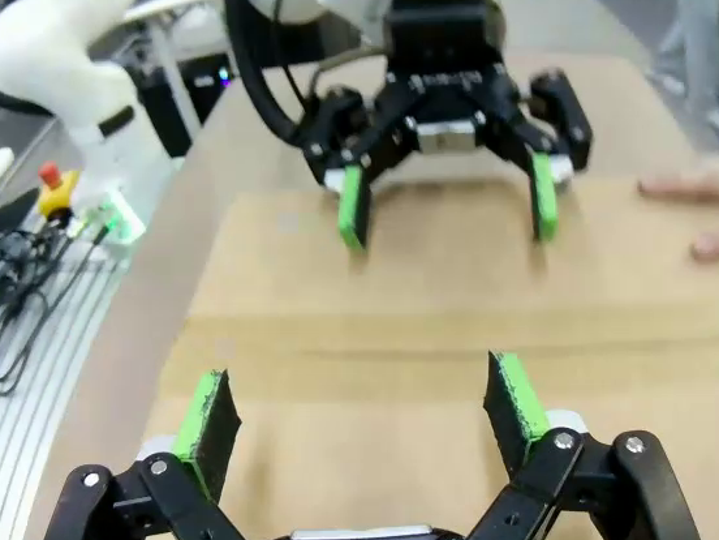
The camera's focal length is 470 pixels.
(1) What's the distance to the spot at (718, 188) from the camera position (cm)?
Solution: 21.9
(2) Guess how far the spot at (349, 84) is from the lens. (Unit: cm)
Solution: 58.1
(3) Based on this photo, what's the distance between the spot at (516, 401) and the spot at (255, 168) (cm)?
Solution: 42.6
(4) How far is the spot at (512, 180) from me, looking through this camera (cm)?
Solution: 25.8
